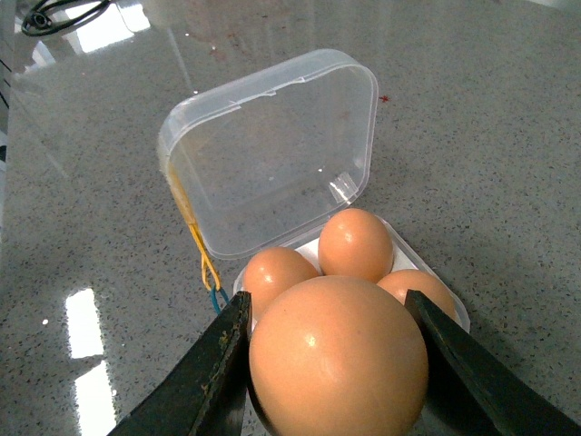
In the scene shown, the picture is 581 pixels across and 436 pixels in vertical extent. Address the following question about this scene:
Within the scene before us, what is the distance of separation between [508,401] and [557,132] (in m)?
0.326

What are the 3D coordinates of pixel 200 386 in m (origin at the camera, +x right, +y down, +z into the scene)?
(-0.016, 0.030, 0.065)

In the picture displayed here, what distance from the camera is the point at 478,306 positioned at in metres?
0.214

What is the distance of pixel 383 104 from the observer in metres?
0.372

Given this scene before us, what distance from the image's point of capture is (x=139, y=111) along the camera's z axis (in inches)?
17.13

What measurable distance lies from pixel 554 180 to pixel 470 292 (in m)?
0.125

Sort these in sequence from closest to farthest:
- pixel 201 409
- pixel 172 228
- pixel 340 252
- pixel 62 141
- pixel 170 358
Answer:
1. pixel 201 409
2. pixel 340 252
3. pixel 170 358
4. pixel 172 228
5. pixel 62 141

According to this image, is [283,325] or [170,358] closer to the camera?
[283,325]

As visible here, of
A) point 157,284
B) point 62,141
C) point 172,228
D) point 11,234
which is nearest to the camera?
point 157,284

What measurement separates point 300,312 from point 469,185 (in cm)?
25.0

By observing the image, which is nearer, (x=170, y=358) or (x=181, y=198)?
(x=181, y=198)

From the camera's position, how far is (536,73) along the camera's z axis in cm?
36.8

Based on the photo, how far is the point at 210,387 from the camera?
66mm

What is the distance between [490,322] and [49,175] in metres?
0.417

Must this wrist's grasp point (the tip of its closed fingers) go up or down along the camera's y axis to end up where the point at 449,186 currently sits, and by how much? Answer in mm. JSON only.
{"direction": "up", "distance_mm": 51}

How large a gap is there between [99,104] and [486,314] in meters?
0.486

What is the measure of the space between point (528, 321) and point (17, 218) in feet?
1.370

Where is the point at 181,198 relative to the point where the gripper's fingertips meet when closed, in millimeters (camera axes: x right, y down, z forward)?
(-55, -33, 56)

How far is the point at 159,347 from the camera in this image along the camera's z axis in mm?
228

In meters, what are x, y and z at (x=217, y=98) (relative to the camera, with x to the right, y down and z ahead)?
(-0.030, -0.050, 0.145)

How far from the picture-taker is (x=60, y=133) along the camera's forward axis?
43.0cm

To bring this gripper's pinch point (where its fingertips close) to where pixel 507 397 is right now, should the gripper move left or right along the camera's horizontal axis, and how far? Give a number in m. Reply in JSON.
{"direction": "right", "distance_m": 0.030}

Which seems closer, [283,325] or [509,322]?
[283,325]

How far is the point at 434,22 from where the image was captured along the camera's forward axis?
19.13 inches

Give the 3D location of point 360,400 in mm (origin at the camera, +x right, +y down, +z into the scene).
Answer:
(13, 33, 66)

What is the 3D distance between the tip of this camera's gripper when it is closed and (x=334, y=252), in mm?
94

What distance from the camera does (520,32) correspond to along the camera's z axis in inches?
16.89
